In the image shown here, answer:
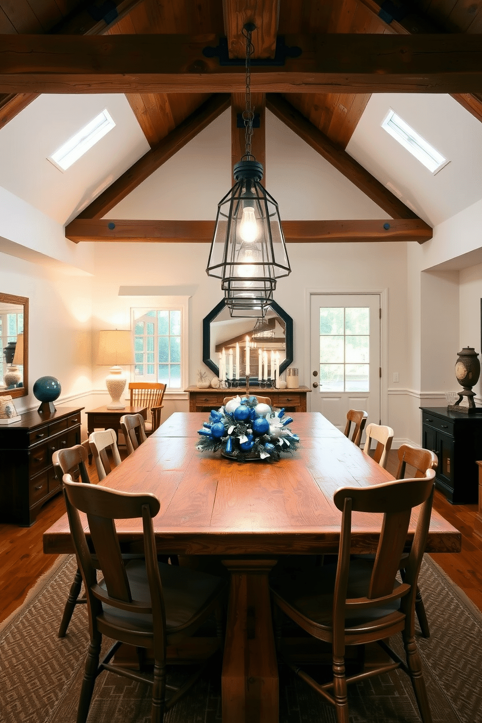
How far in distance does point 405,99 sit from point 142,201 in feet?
11.4

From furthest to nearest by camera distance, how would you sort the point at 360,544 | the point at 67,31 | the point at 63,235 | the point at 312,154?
the point at 312,154 → the point at 63,235 → the point at 67,31 → the point at 360,544

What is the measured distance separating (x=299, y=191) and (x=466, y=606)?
16.6 feet

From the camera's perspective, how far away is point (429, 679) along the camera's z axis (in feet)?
6.56

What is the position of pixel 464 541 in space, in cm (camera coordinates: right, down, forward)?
(159, 128, 345)

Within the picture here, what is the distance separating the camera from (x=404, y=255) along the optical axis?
6.38m

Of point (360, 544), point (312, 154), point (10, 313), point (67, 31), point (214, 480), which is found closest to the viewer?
point (360, 544)

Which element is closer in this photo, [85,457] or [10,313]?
[85,457]

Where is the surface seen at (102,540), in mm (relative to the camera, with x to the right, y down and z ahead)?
(-441, 570, 1551)

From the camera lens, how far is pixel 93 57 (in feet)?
9.01

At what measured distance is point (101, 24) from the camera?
3.51 m

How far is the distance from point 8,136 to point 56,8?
0.93 meters

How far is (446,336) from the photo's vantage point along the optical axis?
5828 mm

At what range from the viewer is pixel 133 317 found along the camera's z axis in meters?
6.45

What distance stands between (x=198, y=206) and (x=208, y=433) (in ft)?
14.4

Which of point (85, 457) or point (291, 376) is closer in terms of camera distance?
point (85, 457)

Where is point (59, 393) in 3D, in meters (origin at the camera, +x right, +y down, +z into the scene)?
(-1.79, 0.31, 4.80)

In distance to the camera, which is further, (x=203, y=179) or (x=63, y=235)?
(x=203, y=179)

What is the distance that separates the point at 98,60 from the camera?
9.03 feet

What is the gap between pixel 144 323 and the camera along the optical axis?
6.47 metres

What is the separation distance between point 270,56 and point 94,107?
204 cm

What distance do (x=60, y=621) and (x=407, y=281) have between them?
5.53 meters

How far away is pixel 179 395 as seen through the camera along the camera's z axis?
6441 millimetres
